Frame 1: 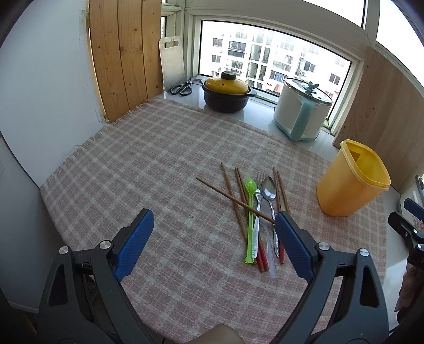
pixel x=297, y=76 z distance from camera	0.51 metres.
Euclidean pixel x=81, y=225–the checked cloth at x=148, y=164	0.20 metres.
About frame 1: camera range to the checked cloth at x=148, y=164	0.35 metres.
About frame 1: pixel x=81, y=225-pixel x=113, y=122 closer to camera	Pixel x=81, y=225.
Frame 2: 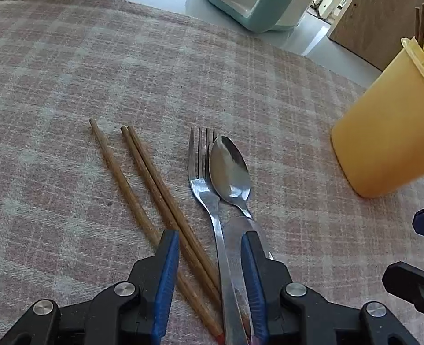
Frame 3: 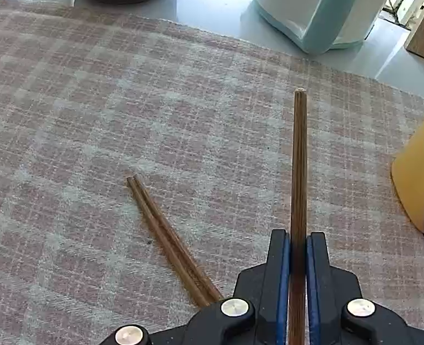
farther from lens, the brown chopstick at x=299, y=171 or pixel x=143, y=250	Pixel x=143, y=250.
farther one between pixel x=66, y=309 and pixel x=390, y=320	Pixel x=66, y=309.
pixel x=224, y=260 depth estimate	0.23 metres.
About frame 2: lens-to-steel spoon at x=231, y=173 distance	0.20 metres.
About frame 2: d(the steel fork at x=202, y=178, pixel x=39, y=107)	0.14 metres.
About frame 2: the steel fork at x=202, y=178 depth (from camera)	0.20 metres.
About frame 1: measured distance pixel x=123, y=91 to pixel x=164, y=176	0.34 metres.
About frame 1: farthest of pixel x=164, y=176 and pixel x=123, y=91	Pixel x=123, y=91.
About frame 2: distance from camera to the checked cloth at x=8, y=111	0.17 metres.
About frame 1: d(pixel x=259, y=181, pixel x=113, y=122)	0.47 metres.
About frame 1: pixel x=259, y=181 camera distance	0.34 metres.
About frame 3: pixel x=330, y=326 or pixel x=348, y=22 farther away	Pixel x=348, y=22.
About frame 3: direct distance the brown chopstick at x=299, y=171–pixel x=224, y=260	0.13 metres.
